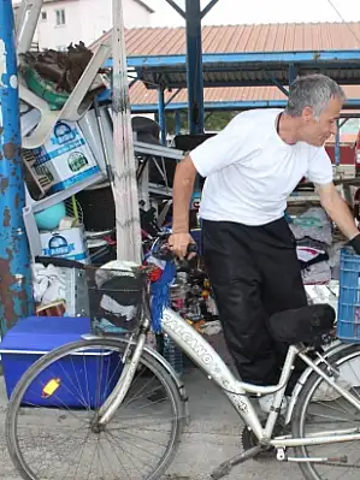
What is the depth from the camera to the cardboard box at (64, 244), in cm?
446.5
